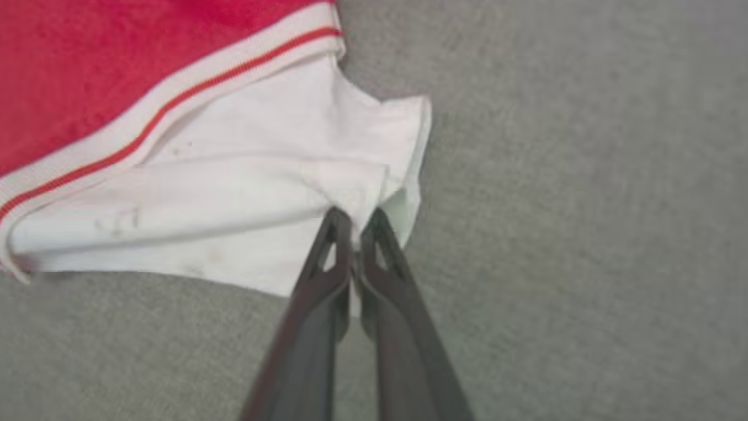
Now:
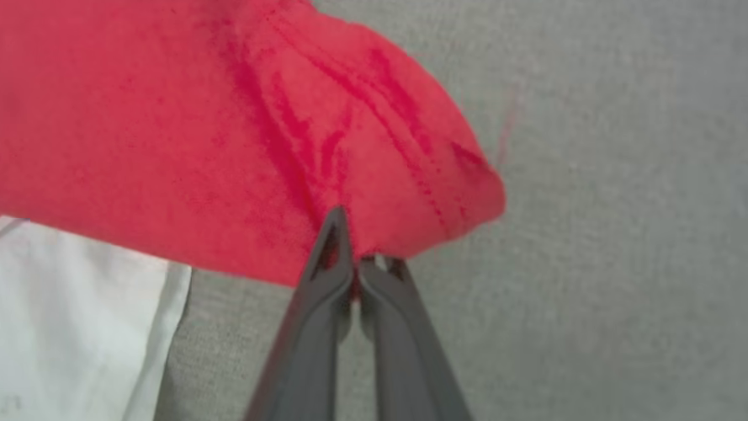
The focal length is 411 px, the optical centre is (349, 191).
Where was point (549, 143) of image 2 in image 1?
out of view
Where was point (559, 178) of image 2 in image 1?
out of view
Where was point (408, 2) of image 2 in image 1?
out of view
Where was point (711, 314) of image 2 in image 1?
out of view
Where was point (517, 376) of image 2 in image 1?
out of view
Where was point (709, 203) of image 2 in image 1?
out of view
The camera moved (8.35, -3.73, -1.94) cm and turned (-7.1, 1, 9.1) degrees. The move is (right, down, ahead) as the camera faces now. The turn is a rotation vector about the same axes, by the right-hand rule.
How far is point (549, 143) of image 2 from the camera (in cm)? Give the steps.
Match in image 1: out of view, so can't triangulate
Depth ≈ 17.0 cm
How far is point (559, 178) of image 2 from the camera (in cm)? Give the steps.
Match in image 1: out of view, so can't triangulate
Depth ≈ 16.9 cm
